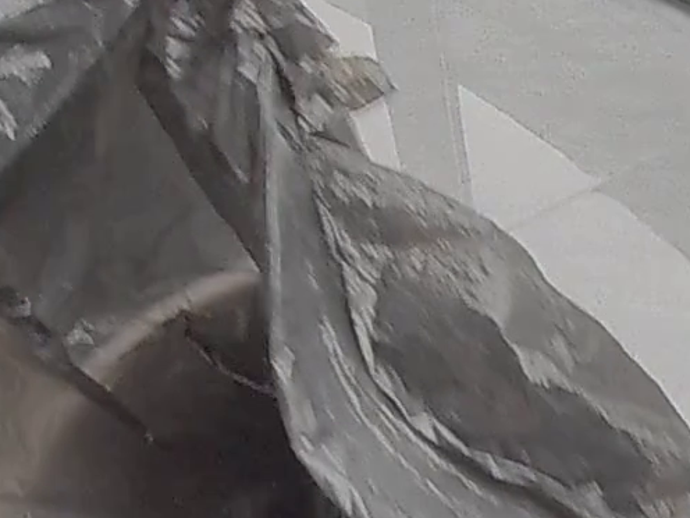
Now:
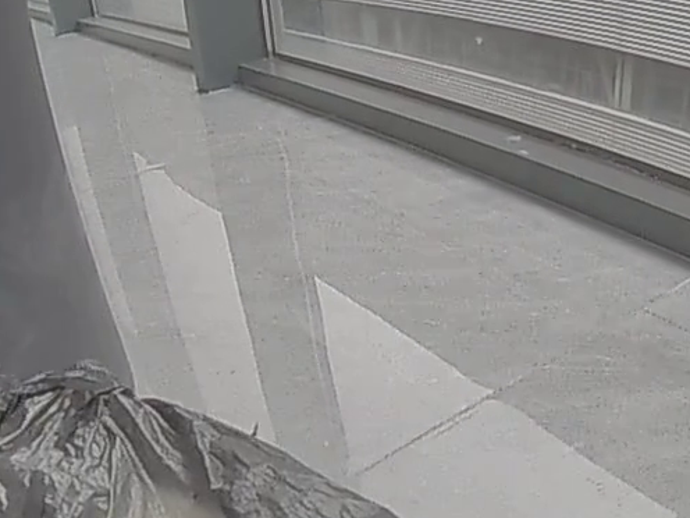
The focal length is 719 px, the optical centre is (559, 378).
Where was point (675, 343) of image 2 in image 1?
out of view
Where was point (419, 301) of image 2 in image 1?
[564, 84]
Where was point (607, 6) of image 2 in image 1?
out of view
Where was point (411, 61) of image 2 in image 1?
out of view
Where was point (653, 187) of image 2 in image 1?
out of view
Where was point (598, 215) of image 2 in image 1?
out of view
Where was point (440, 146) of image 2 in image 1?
out of view
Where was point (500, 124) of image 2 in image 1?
out of view
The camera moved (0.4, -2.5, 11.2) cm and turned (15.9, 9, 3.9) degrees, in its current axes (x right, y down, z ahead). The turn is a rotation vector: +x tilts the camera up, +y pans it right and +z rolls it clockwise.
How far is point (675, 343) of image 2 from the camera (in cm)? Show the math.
In image 1: out of view, so can't triangulate
Depth by eye ≈ 65.9 cm
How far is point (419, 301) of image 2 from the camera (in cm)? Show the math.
In image 1: (564, 84)
Lens distortion: too large to triangulate
Depth by eye ≈ 70.8 cm
